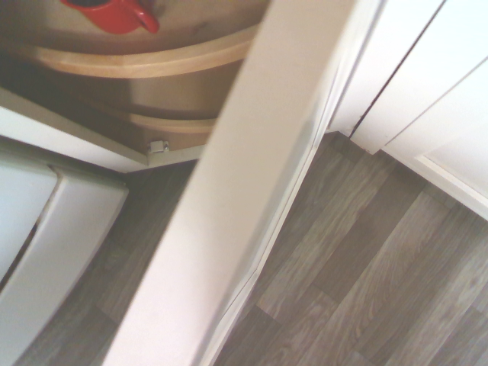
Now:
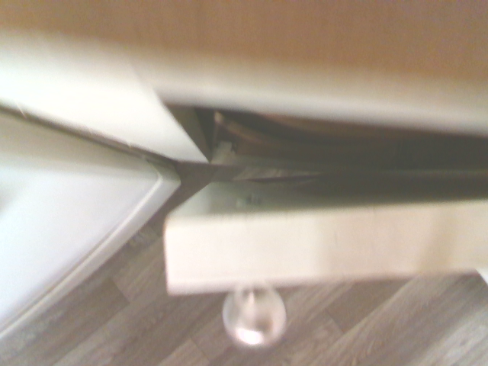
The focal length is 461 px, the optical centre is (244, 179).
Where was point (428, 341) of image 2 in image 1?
[432, 291]
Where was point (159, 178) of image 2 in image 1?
[61, 176]
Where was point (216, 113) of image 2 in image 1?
[133, 113]
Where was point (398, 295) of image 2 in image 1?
[384, 249]
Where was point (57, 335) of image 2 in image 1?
out of view
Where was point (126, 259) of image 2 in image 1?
[105, 282]
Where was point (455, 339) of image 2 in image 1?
[463, 281]
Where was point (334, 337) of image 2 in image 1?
[330, 310]
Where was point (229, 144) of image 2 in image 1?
[160, 143]
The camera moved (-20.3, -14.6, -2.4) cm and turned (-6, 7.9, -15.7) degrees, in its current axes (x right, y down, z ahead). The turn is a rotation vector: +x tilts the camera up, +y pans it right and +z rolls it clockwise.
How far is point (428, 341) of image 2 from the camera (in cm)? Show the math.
In image 1: (432, 291)
Lens distortion: small
Without the rotation = (432, 291) rotated by (6, -7.9, 15.7) degrees = (331, 273)
Disparity in x = 331 - 428 = -97 px
Pixels from centre = 331 - 244 = 87 px
Depth = (focal length * move right - pixels from centre * move ahead) / disparity = (461 * (-20.3) - 87 * (-2.4)) / (-97) = (-9358.3 - (-208.8)) / (-97) = -9149.5 / (-97) = 94.3 cm
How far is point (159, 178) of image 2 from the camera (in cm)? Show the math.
In image 1: (61, 176)
Lens distortion: small
Without the rotation = (61, 176) rotated by (6, -7.9, 15.7) degrees = (-4, 63)
Disparity in x = -4 - 159 = -163 px
Pixels from centre = -4 - 244 = -248 px
Depth = (focal length * move right - pixels from centre * move ahead) / disparity = (461 * (-20.3) - (-248) * (-2.4)) / (-163) = (-9358.3 - 595.2) / (-163) = -9953.5 / (-163) = 61.1 cm
